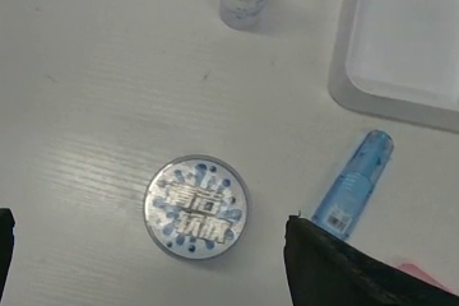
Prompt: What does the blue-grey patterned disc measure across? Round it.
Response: around 6 cm

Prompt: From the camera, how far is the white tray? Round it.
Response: around 37 cm

